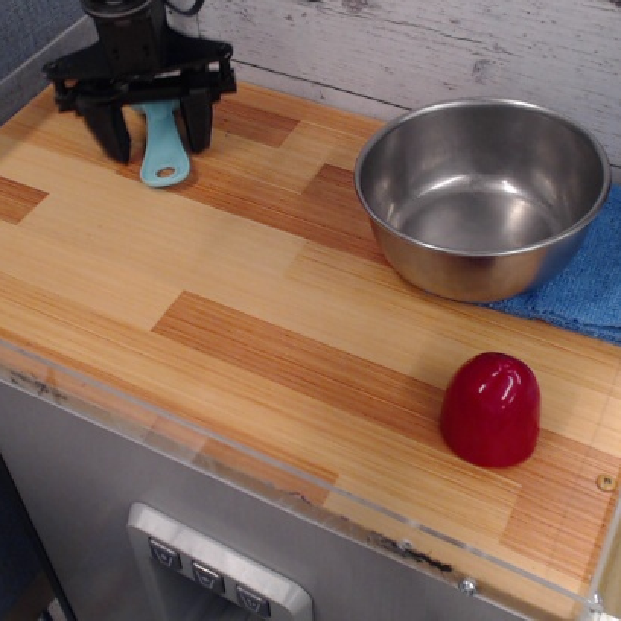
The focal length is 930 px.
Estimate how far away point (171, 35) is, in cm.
51.3
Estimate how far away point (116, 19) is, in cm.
45.6
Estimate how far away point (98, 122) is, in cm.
52.0
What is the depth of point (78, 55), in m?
0.508
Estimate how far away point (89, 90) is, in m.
0.511
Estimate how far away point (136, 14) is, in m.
0.457
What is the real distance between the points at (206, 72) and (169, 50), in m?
0.023
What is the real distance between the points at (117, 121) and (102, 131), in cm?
2.4
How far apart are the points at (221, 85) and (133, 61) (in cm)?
5.3
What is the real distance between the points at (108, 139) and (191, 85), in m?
0.059
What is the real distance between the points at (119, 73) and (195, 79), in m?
0.042
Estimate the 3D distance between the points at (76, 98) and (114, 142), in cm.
3.6
